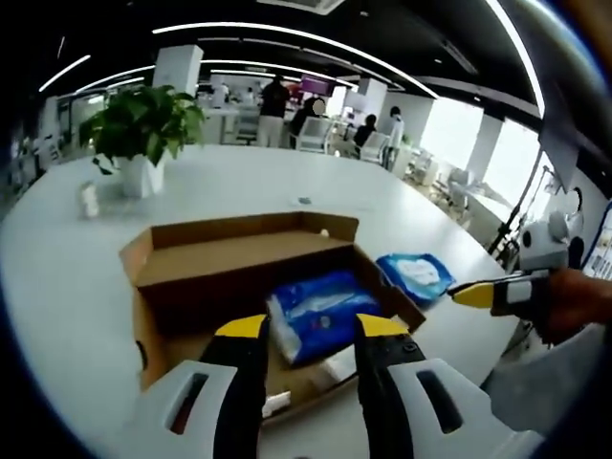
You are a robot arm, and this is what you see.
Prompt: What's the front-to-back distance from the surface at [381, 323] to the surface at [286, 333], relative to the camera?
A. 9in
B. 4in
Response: B

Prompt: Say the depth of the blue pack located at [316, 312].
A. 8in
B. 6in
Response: A

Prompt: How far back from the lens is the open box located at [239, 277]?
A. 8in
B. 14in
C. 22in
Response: A

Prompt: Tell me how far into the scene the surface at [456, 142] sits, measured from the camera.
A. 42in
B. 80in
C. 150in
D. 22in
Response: C

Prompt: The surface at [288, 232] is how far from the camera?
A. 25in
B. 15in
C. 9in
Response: B

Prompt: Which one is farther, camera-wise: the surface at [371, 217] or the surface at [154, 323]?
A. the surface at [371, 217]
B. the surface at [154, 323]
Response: A

